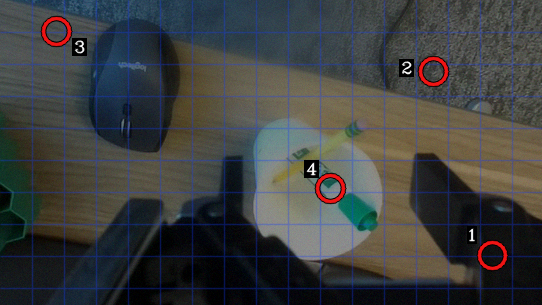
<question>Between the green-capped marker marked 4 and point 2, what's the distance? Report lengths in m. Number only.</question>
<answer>0.997</answer>
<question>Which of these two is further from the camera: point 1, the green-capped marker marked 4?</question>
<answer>green-capped marker marked 4</answer>
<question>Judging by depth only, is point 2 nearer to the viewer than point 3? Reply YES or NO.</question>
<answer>NO</answer>
